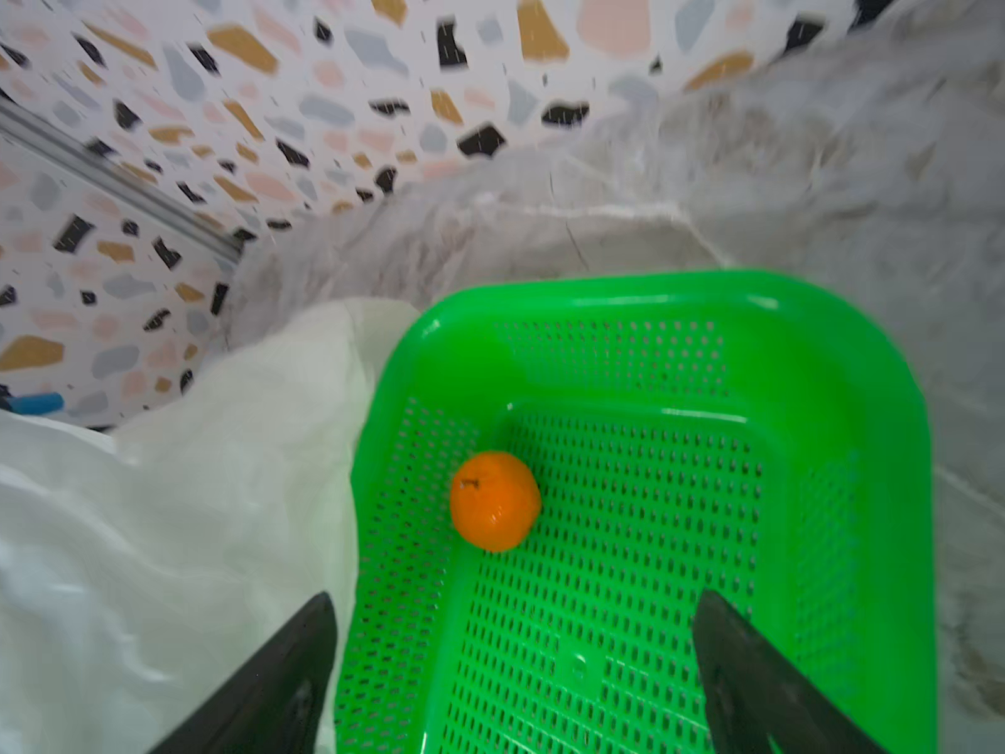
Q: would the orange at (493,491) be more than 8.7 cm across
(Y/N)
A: N
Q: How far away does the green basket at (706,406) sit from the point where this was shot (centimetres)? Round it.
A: ~26 cm
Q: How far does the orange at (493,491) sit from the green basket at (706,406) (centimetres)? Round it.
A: ~14 cm
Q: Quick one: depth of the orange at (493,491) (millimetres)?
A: ~261 mm
